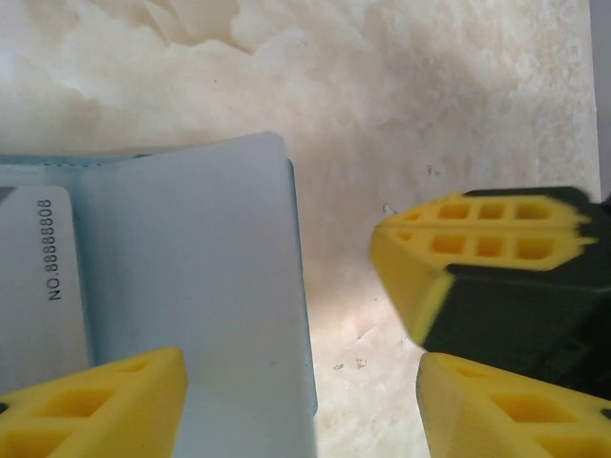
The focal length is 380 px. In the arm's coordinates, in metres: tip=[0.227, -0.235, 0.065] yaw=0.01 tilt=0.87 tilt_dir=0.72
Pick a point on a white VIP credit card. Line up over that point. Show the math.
White VIP credit card: pixel (43, 339)
Spot straight below the gripper: (203, 336)
Offset right in the picture ≈ -0.049 m
Offset up in the picture ≈ 0.006 m
Picture right, in the arm's axes = (cos(yaw), sin(yaw)) = (cos(0.01), sin(0.01)) = (1.000, 0.010)
Picture up, in the arm's axes = (-sin(yaw), cos(yaw)) = (-0.010, 1.000)
Move = offset right · picture right + offset up · picture up = -0.049 · (1.000, 0.010) + 0.006 · (-0.010, 1.000) = (-0.049, 0.006) m
Target = tip + move = (0.227, -0.235) + (-0.049, 0.006) = (0.178, -0.229) m
Distance to move = √((-0.049)² + 0.006²) = 0.049 m
Lined up before the move (within 0.02 m)? 0.049 ≥ 0.02, so no
